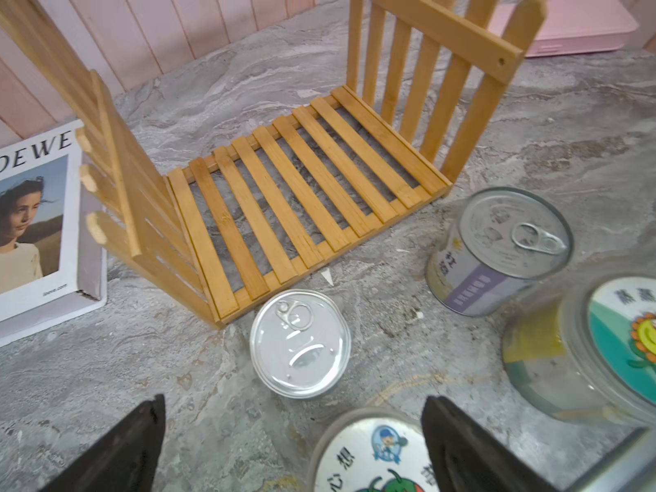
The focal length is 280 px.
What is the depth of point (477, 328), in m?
0.252
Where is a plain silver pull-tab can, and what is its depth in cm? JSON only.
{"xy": [299, 343], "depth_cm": 20.7}
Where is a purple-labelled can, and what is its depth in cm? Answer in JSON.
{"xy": [498, 251], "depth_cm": 19.9}
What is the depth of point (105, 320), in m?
0.297
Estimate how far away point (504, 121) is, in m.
0.355
